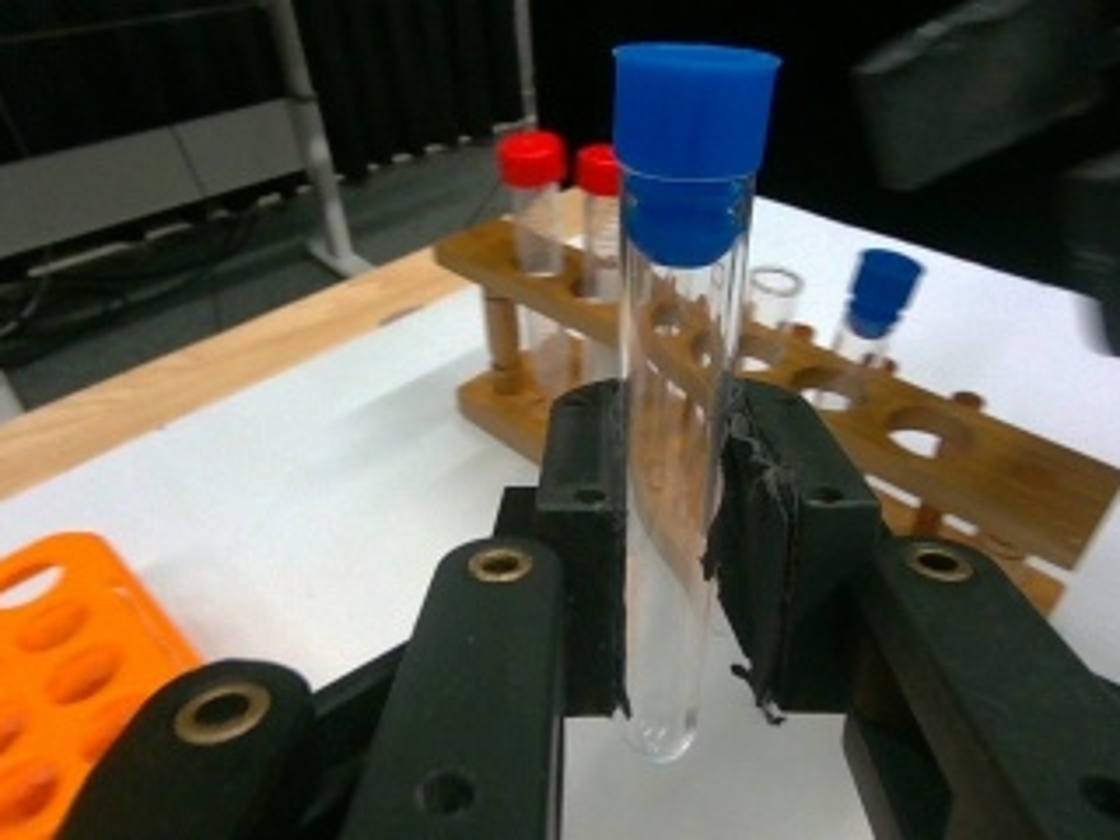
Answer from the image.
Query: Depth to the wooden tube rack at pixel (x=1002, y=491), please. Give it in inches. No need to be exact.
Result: 7
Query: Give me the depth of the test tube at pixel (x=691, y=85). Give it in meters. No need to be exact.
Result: 0.06
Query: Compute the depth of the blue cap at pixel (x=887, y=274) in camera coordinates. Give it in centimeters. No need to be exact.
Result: 19
